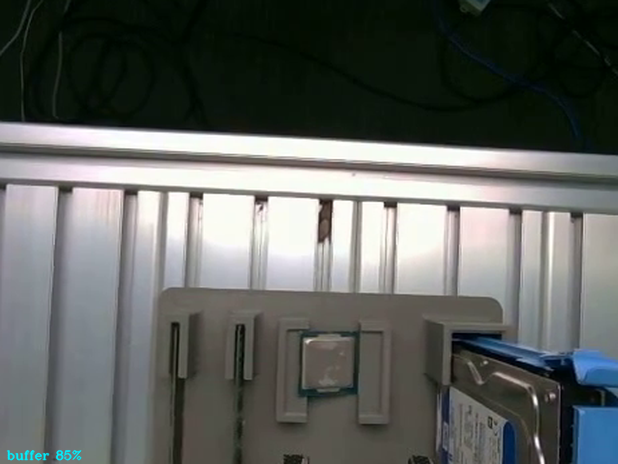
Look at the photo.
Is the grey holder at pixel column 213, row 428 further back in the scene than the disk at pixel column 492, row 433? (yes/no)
yes

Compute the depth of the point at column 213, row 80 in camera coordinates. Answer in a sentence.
Looking through the camera, the point at column 213, row 80 is about 120.0cm away.

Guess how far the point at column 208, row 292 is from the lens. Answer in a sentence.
From where the picture was taken, the point at column 208, row 292 is about 31.9cm away.

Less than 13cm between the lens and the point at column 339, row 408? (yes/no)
no

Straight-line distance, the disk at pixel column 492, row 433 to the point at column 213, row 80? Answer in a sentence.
A string stretched from the disk at pixel column 492, row 433 to the point at column 213, row 80 would measure 110.6cm.

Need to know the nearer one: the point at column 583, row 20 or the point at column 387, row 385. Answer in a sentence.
Looking at the point at column 583, row 20 and the point at column 387, row 385, the camera sits closer to the point at column 387, row 385.

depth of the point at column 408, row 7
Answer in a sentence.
From the lens, the point at column 408, row 7 is about 121.7cm away.

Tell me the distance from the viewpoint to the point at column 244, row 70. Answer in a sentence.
Looking through the camera, the point at column 244, row 70 is about 120.1cm away.

